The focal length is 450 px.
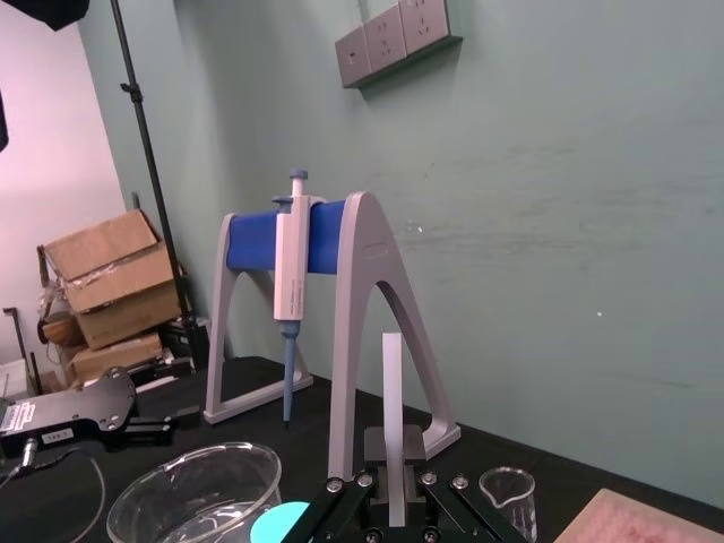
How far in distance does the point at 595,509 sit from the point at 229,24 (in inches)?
51.47

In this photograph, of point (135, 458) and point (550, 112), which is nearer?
point (135, 458)

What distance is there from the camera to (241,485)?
29.7cm

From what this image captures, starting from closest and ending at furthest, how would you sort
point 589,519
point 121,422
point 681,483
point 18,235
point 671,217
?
1. point 589,519
2. point 121,422
3. point 671,217
4. point 681,483
5. point 18,235

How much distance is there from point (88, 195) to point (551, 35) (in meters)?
2.30

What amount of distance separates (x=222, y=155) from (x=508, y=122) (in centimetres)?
97.3

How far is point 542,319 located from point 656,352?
6.29 inches

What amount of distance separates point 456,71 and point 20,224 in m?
2.21

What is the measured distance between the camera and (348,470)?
1.284ft

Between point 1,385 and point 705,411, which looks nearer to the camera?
point 705,411

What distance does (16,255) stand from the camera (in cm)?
204.5

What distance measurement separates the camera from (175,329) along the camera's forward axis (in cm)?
170.7

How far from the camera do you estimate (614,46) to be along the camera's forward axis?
21.15 inches

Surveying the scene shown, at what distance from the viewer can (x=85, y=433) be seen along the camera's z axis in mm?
370

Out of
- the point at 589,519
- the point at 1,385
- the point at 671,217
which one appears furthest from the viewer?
the point at 1,385

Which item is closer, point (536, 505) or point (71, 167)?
point (536, 505)

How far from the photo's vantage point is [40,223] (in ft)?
6.87

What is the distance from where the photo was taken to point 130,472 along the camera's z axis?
0.51 meters

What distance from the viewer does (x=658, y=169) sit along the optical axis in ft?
1.75

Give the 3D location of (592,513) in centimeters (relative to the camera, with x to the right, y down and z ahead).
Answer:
(14.3, 14.9, 28.0)

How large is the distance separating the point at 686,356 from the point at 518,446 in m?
0.28

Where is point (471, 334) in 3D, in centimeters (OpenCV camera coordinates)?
(19.0, 10.1, 80.7)

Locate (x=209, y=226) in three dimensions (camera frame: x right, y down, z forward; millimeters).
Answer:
(-548, -182, 1557)
